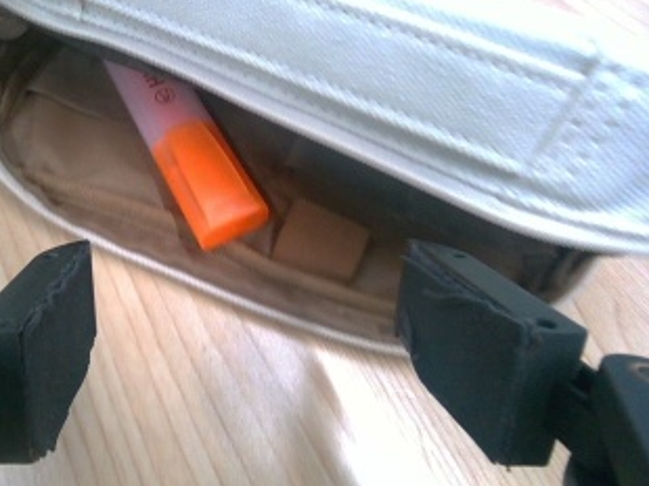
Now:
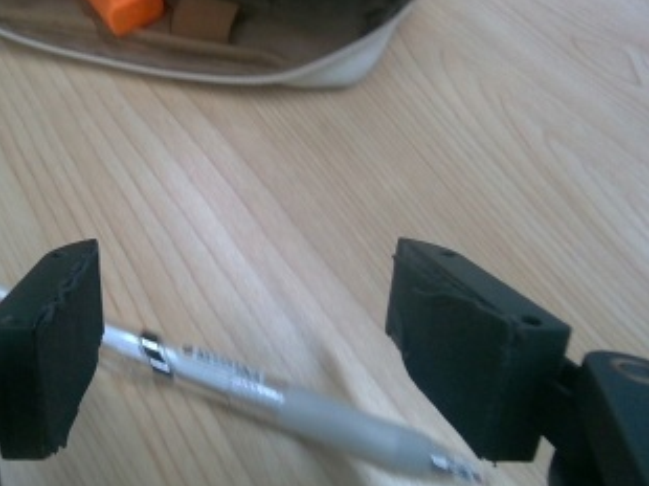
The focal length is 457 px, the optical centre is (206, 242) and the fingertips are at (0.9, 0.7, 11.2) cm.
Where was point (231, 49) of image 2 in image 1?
[355, 296]
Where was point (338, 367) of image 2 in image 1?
out of view
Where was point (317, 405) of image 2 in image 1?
out of view
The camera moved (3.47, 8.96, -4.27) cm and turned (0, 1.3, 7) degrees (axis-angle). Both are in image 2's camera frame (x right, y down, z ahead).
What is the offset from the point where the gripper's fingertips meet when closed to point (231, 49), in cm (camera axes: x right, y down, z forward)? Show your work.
Match in image 1: (355, 296)
Lens distortion: small
Corrected for the turn = (355, 296) rotated by (0, -1.3, -7) degrees = (349, 278)
Parallax in y = 278 - 49 = 229 px
Pixels from centre = 278 - 242 = 36 px
Depth = (focal length * move down - pixels from centre * move ahead) / parallax = (457 * 8.96 - 36 * (-4.27)) / 229 = (4094.72 - (-153.72)) / 229 = 4248.44 / 229 = 18.6 cm
Right of the camera = (x - centre x) * depth / focal length = (231 - 206) * 18.6 / 457 = 1.0 cm
Down from the camera = (y - centre y) * depth / focal length = (49 - 242) * 18.6 / 457 = -7.9 cm
From the fingertips = (right, down, depth) - fingertips = (1.0, -7.9, 18.6) - (0.9, 0.7, 11.2) = (0.1, -8.6, 7.4) cm
Between the fingers? no
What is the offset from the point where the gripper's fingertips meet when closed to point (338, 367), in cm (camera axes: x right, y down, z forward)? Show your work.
Match in image 1: out of view, so can't triangulate
Depth: about 13.3 cm
Right of the camera = (x - centre x) * depth / focal length = (338 - 206) * 13.3 / 457 = 3.8 cm
Down from the camera = (y - centre y) * depth / focal length = (367 - 242) * 13.3 / 457 = 3.6 cm
From the fingertips = (right, down, depth) - fingertips = (3.8, 3.6, 13.3) - (0.9, 0.7, 11.2) = (2.9, 2.9, 2.1) cm
Between the fingers? no
